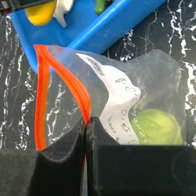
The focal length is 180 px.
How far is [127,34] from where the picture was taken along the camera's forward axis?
40.5 centimetres

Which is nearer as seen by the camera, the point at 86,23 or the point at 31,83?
the point at 86,23

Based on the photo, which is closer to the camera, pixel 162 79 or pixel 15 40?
pixel 162 79

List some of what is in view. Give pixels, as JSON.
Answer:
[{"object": "clear crinkly zip-top bag", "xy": [165, 78]}, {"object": "round green melon", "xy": [157, 127]}]

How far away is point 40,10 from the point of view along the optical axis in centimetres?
29.7

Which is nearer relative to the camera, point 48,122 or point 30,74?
point 48,122

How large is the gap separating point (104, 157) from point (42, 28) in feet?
1.576

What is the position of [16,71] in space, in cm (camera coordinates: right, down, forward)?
(-26.5, -8.7, 57.5)

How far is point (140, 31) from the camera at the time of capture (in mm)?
392

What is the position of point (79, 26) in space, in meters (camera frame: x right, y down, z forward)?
(-0.048, -0.187, 0.465)

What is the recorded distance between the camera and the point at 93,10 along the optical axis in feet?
1.473

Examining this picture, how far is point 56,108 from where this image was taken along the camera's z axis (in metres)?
0.482

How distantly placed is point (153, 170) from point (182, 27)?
15.35 inches

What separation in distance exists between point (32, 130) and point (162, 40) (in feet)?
1.371

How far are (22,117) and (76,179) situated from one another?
1.673ft

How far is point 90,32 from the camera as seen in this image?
1.000 feet

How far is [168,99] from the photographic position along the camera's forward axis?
0.347 m

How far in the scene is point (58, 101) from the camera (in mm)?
481
